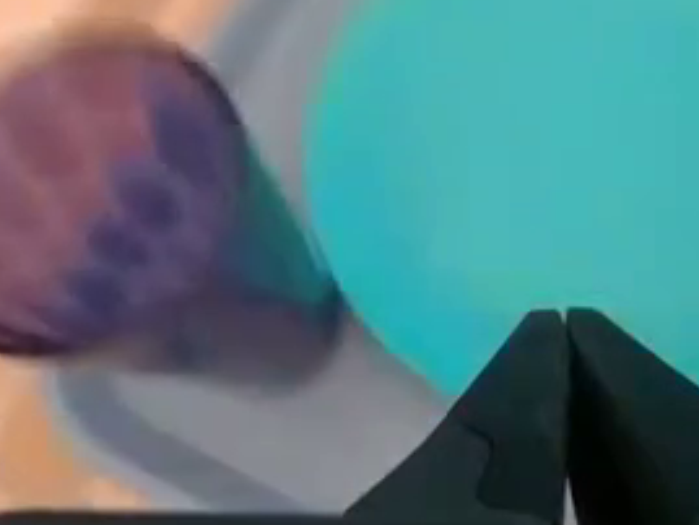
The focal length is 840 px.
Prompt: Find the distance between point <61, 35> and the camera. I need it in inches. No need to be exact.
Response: 17 inches

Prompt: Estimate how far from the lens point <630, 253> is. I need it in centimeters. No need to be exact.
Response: 33 centimeters

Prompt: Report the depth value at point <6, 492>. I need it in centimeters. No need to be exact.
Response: 38 centimeters

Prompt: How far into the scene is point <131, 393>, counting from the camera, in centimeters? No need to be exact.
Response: 38 centimeters

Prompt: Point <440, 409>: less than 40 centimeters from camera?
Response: Yes

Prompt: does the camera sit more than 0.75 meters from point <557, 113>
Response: No

